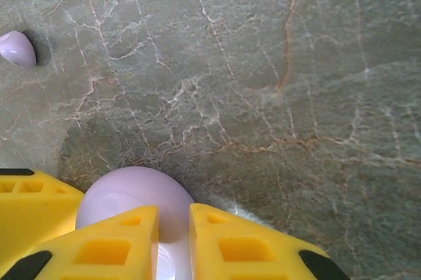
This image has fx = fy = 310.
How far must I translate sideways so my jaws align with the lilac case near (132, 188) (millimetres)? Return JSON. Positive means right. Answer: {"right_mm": -14}
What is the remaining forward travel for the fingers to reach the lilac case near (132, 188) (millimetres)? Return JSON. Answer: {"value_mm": 11}
